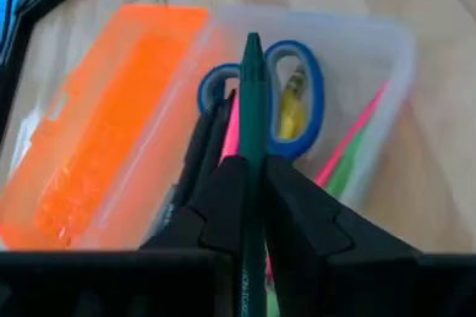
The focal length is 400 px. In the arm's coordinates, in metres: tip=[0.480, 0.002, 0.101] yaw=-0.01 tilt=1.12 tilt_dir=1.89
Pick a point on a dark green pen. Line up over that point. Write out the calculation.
Dark green pen: pixel (255, 74)
Spot straight below the gripper: (373, 270)
Gap right in the image: about 0.008 m (measured parallel to the ground, though from here the point appears left of the landing spot)
Gap up in the image: about 0.025 m
Image right, in the arm's axes = (cos(yaw), sin(yaw)) = (cos(-0.01), sin(-0.01)) = (1.000, -0.010)
Image up, in the arm's axes = (-sin(yaw), cos(yaw)) = (0.010, 1.000)
Move = gap right * image right + gap up * image up = 0.008 * (1.000, -0.010) + 0.025 * (0.010, 1.000) = (0.008, 0.025) m
Goal = tip + move = (0.480, 0.002) + (0.008, 0.025) = (0.488, 0.027) m
Length of the move = sqrt(0.008^2 + 0.025^2) = 0.026 m
Lined up before moving (within 0.02 m)? 0.026 >= 0.02, so no
